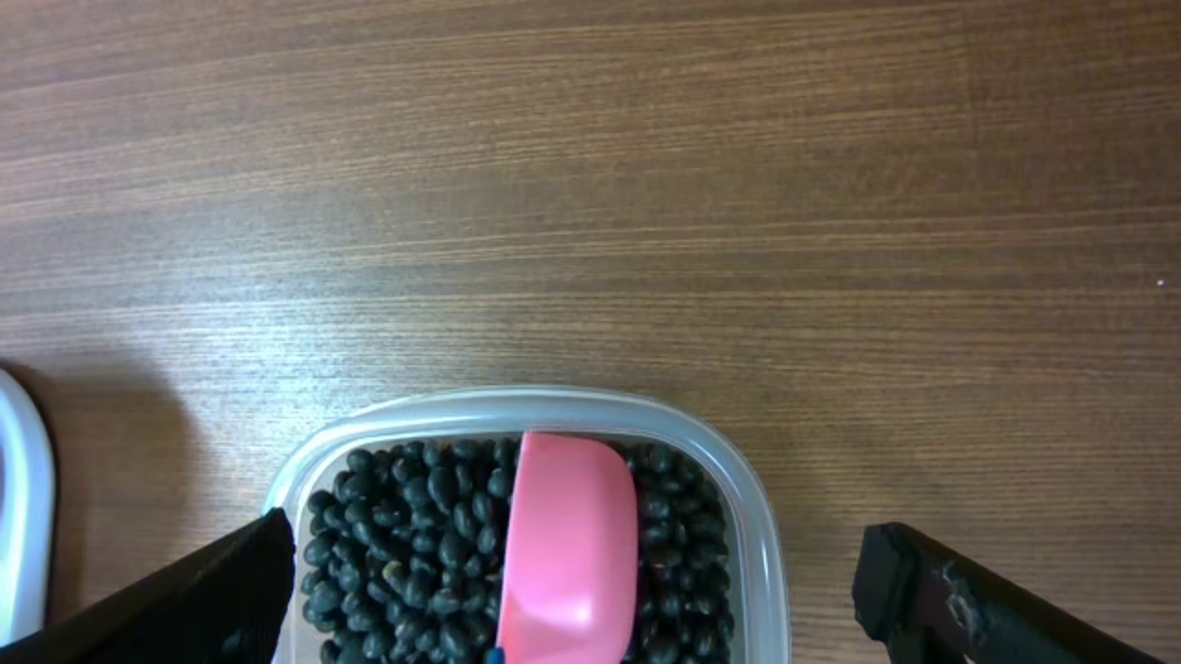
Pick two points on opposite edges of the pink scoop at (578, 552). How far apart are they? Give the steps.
True span ≈ 3.4 cm
Edges: (506, 546), (634, 558)
Apparent span = √((634 − 506)² + (558 − 546)²) = 129 px
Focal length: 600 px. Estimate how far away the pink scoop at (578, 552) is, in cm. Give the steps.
Depth = focal length × true span ÷ apparent span = 600 × 3.4 ÷ 129 = 15.8 cm
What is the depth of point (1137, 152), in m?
0.216
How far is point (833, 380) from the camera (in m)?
0.228
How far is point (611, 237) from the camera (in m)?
0.255
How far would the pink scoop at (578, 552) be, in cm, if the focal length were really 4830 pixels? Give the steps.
Depth = focal length × true span ÷ apparent span = 4830 × 3.4 ÷ 129 = 127.3 cm
